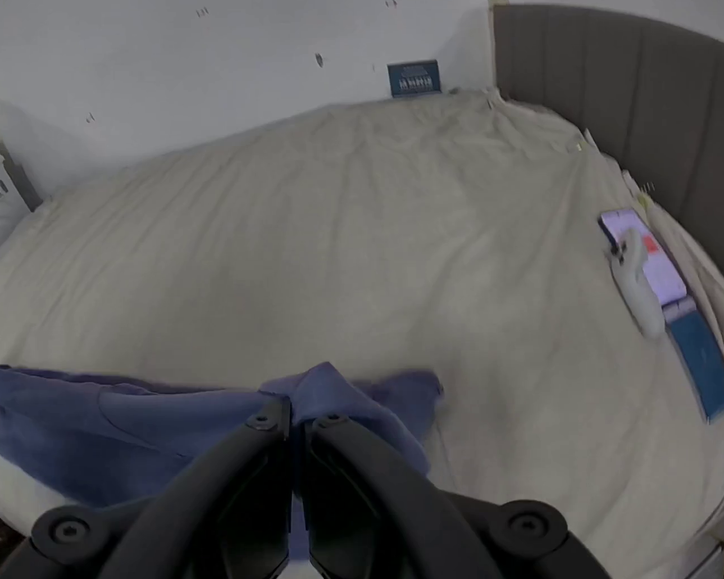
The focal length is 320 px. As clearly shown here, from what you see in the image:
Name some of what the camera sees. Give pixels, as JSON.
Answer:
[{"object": "blue booklet", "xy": [704, 366]}, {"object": "grey headboard", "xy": [695, 122]}]

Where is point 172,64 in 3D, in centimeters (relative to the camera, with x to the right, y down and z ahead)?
(-63.4, -79.4, 79.0)

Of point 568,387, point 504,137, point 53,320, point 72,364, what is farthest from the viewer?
point 504,137

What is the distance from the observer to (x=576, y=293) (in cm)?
32.2

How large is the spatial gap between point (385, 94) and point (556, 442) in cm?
109.6

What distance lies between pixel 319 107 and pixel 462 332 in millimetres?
982

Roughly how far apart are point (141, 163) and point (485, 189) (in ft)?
3.892

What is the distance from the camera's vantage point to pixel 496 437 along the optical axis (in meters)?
0.245

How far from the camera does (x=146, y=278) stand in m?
0.432

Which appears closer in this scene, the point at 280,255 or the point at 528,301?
the point at 528,301

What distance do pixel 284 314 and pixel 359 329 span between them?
0.297 ft

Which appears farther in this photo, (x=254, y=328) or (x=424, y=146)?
(x=424, y=146)

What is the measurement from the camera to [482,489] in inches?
8.60

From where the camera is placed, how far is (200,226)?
1.691 feet

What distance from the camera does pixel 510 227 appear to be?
0.399 meters

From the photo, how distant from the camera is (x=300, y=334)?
33.9 cm

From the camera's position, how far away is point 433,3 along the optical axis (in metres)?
0.746

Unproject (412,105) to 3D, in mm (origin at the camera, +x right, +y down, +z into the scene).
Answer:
(170, -535, 843)
